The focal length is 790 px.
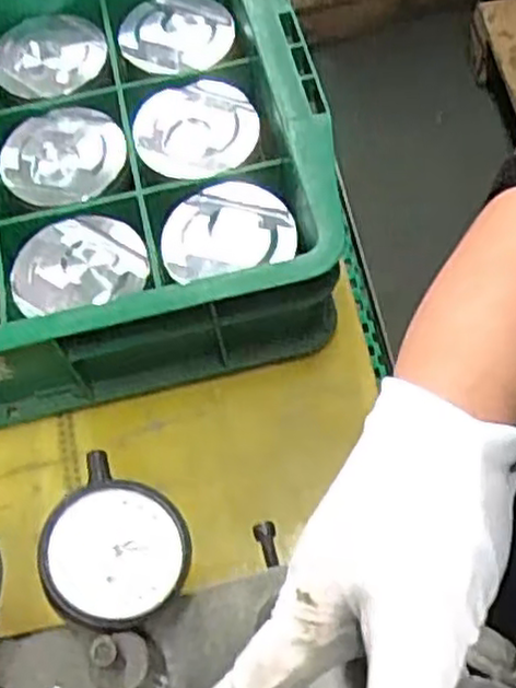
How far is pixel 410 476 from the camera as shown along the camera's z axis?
9.47 inches

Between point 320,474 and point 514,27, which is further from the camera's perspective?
point 514,27

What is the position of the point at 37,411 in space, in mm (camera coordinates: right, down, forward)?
(-143, 44, 519)

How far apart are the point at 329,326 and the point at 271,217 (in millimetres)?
80

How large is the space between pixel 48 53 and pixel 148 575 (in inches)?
17.84

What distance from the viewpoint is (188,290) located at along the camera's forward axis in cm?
43.3

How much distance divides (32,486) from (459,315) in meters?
0.338

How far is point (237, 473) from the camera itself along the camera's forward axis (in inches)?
19.63

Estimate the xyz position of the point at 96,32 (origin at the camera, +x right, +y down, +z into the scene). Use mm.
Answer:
(-123, -238, 613)

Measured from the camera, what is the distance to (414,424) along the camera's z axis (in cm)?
24.7

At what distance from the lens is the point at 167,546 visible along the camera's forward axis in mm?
305

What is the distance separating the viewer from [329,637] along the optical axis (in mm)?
244

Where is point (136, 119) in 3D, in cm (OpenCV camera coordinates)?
(-8.4, -15.5, 55.6)

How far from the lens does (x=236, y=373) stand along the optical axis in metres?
0.522

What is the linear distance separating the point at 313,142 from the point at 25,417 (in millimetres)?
254

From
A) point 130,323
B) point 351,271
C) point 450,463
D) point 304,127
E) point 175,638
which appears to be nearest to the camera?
point 450,463

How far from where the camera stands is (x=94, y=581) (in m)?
0.290

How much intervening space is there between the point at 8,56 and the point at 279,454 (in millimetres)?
358

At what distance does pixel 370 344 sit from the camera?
0.537 m

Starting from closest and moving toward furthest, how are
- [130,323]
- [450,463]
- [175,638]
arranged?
[450,463]
[175,638]
[130,323]

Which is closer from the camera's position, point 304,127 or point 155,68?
point 304,127

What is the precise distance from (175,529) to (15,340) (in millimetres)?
178

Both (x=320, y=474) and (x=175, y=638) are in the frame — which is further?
(x=320, y=474)
